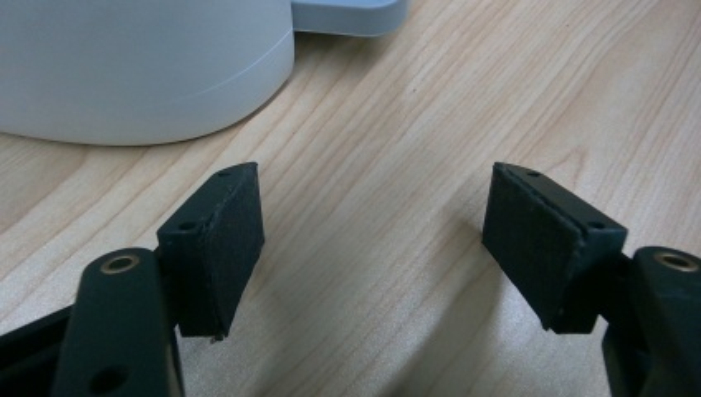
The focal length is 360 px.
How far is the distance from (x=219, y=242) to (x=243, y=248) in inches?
0.47

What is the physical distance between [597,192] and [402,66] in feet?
0.258

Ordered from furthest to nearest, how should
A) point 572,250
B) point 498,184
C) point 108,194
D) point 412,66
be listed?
point 412,66 > point 108,194 > point 498,184 > point 572,250

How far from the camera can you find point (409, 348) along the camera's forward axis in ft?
0.303

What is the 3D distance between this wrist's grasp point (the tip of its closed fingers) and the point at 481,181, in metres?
0.033

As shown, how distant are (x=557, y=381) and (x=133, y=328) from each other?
96 mm

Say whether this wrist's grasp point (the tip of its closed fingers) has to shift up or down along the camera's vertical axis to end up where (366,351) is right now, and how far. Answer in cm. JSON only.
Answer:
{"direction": "down", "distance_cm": 3.7}

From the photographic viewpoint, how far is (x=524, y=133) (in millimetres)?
122

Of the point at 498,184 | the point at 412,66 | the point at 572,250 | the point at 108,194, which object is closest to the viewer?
the point at 572,250

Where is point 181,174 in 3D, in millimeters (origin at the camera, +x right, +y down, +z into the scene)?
(-54, -8, 113)

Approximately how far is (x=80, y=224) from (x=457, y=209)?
0.113 metres

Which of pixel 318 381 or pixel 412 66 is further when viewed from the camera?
pixel 412 66

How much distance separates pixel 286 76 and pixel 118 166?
0.062 meters

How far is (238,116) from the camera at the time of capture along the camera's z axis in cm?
11.6

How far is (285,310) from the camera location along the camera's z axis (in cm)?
9.6

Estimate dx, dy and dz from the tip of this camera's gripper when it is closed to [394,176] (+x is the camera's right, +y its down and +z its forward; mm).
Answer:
(4, -9, 2)

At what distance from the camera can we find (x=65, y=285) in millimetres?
98

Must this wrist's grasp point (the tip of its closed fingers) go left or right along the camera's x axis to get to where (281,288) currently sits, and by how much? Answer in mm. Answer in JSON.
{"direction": "left", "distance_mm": 29}

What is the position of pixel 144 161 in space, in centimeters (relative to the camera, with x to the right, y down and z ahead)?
(-6.6, -1.2, 11.5)

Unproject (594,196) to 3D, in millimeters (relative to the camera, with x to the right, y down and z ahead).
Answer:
(77, -1, 112)

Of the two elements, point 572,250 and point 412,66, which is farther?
point 412,66

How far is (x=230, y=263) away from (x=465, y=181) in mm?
75

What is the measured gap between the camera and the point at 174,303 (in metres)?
0.067

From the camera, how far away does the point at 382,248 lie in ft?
0.340

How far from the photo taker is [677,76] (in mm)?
135

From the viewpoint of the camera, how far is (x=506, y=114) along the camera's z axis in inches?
4.94

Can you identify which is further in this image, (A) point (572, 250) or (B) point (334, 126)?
(B) point (334, 126)
